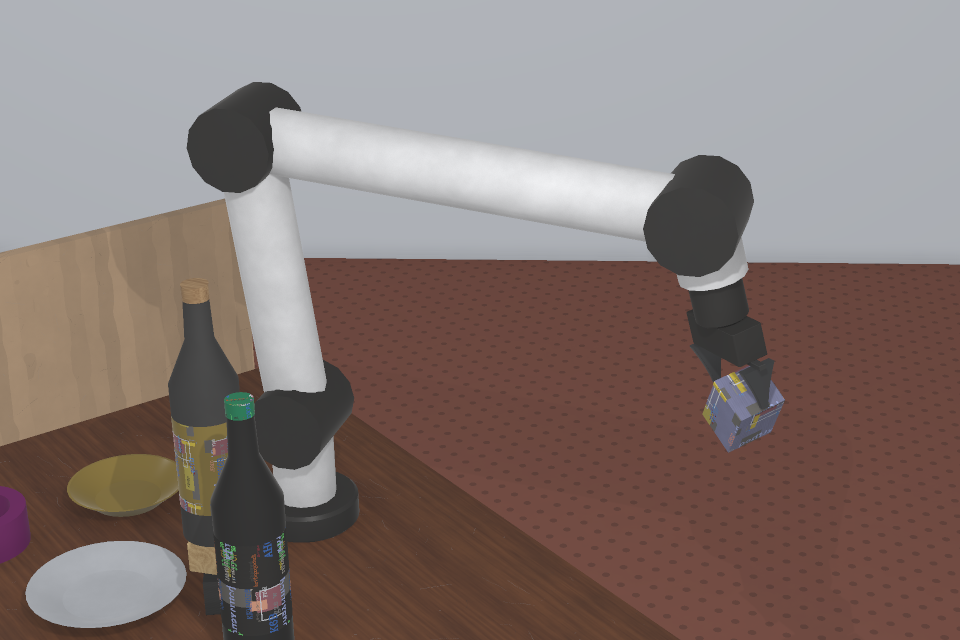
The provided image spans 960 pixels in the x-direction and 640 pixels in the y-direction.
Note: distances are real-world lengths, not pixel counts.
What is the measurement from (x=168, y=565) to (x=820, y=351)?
2362mm

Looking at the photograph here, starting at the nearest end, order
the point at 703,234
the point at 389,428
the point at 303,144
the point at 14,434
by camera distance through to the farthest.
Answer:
the point at 703,234, the point at 303,144, the point at 14,434, the point at 389,428

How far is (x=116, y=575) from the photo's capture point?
197.0 centimetres

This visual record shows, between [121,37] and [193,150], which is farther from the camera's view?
[121,37]

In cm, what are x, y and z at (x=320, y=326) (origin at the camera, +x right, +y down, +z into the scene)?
(-39.3, 1.6, 419.1)

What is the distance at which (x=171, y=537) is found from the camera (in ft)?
6.734

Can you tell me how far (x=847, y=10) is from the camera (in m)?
4.230

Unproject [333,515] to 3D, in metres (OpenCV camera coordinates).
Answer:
(-0.175, 0.234, 2.032)

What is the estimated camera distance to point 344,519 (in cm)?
204.6

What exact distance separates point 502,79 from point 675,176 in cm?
264.8

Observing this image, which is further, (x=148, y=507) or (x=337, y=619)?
(x=148, y=507)

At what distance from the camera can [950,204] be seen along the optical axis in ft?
14.498

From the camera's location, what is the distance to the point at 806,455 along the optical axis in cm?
355.2

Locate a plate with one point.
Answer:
[105,584]

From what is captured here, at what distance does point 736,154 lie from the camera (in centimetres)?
440.3

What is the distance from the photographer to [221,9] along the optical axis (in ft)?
14.230

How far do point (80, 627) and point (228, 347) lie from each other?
2.521 ft

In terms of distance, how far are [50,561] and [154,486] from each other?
217 millimetres
